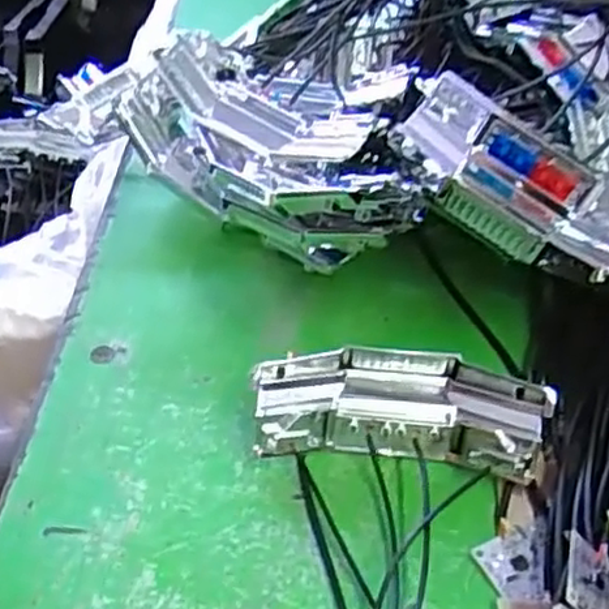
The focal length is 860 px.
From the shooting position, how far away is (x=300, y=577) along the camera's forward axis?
0.27 meters

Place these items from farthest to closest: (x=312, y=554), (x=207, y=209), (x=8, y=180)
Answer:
1. (x=8, y=180)
2. (x=207, y=209)
3. (x=312, y=554)

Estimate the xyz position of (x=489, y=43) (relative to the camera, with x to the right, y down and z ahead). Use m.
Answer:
(0.073, -0.103, 0.363)

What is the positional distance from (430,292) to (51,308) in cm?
16.6

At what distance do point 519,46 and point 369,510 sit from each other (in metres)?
0.19

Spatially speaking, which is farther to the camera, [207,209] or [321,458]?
[207,209]

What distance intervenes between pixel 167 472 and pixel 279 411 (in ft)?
0.15

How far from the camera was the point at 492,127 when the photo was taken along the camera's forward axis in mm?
311

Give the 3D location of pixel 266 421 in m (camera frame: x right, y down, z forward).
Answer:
(-0.013, 0.041, 0.295)

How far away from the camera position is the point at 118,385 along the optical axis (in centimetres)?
32.3

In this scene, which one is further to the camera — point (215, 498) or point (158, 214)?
point (158, 214)

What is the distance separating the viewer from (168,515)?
11.26 inches

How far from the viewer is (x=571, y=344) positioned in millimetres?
322

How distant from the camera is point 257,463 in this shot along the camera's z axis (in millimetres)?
300

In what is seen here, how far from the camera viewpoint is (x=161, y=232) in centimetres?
38.4

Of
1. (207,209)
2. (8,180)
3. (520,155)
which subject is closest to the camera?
(520,155)

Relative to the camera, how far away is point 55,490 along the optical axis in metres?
0.29

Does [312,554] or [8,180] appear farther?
[8,180]

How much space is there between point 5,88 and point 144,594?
21.32 inches

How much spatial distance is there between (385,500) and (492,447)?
40mm

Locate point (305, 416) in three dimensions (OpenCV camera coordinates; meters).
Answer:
(0.000, 0.039, 0.297)

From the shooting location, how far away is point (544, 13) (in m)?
0.36
